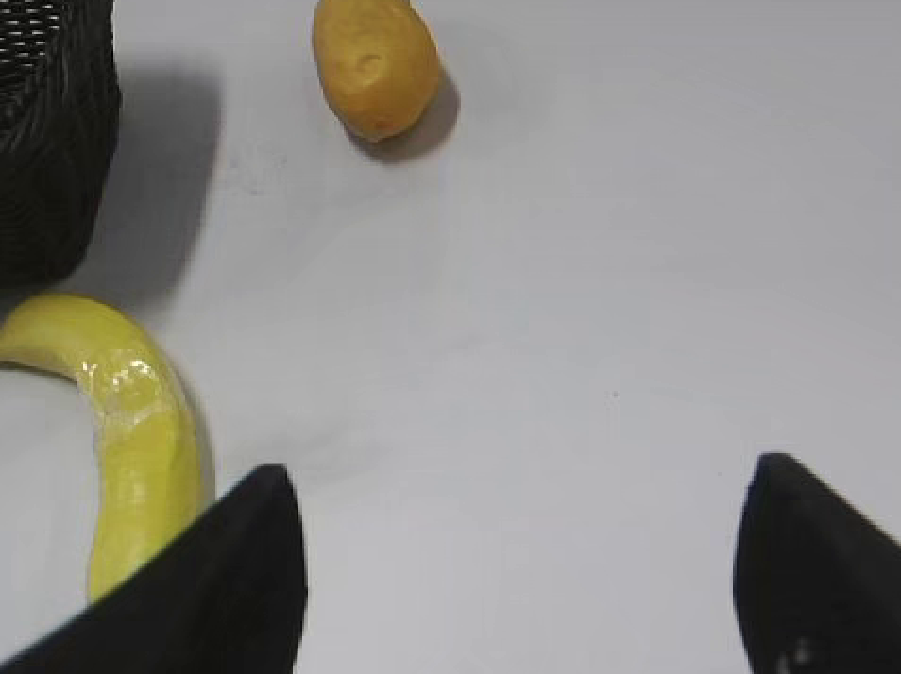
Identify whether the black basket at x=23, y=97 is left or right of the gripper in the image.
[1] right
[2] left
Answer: 2
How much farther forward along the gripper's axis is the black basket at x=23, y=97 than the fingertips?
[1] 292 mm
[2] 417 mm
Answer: 1
